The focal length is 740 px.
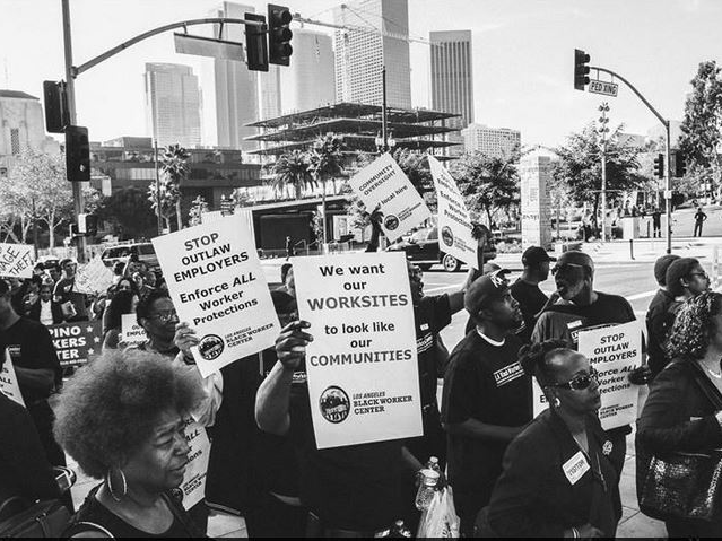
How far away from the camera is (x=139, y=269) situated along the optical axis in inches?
397

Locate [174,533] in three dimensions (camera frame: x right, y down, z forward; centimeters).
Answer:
(-55, 77, 218)

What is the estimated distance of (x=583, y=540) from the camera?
2539mm

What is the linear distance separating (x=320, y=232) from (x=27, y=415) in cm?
4183

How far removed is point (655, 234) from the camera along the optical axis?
37.9 meters

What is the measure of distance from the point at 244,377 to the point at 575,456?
1.71 meters

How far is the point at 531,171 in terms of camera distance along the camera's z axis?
108ft

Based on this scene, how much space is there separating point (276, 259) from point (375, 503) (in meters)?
39.1

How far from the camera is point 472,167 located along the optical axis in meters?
44.5

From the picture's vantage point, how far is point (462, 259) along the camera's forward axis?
5.23 meters

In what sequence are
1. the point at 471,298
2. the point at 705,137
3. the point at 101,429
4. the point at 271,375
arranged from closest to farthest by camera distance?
the point at 101,429 → the point at 271,375 → the point at 471,298 → the point at 705,137

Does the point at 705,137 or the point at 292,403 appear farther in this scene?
the point at 705,137

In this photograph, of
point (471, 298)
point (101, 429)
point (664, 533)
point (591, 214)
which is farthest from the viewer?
point (591, 214)

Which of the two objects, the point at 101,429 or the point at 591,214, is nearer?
the point at 101,429

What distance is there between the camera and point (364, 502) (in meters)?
3.17

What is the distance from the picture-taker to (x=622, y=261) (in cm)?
2613

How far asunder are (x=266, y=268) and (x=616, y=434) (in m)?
31.6

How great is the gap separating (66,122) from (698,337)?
461 inches

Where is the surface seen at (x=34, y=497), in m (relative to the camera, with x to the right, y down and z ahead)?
(-1.32, 0.92, 3.00)

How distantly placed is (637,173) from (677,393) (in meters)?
42.4

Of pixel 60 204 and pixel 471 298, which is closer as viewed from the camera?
pixel 471 298

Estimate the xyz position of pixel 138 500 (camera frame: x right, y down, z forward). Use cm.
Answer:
(-65, 67, 217)

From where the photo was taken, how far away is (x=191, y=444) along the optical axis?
3.55 metres
